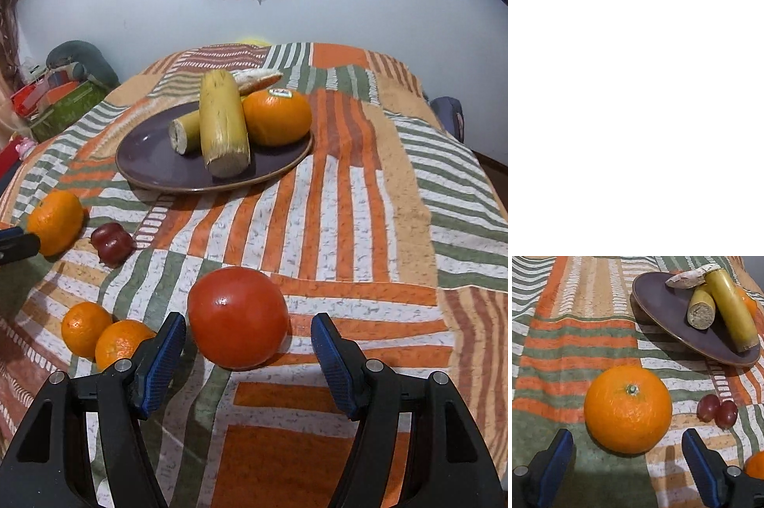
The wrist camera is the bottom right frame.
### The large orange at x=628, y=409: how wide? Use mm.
I'd put it at 61 millimeters.

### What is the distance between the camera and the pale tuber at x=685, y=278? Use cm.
23.6 centimeters from the camera.

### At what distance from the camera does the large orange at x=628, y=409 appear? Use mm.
119 millimeters, roughly.

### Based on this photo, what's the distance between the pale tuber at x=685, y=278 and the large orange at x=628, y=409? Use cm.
I'd say 21.2 centimeters.

